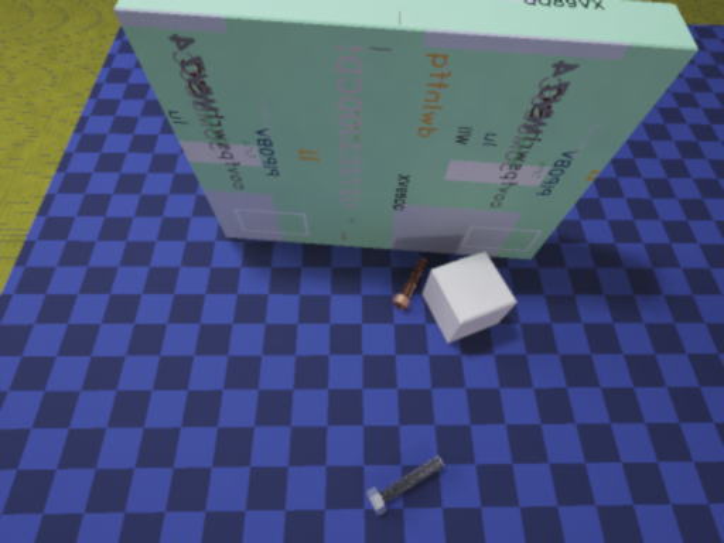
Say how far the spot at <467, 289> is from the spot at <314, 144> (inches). About 5.2 inches
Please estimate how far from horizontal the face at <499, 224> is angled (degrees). About 90 deg
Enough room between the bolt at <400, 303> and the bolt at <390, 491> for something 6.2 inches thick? No
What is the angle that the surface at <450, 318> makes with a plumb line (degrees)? About 1 deg
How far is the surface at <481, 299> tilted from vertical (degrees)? About 90 deg
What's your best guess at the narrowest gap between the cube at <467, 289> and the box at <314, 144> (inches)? About 0.8 inches
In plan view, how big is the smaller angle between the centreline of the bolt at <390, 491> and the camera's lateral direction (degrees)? About 28 deg
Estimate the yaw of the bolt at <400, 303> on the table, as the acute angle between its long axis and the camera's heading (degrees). About 26 deg
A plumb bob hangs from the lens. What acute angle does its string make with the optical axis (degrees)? About 28 deg
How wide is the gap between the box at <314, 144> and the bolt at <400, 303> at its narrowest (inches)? About 0.4 inches
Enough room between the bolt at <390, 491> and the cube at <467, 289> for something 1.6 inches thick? Yes
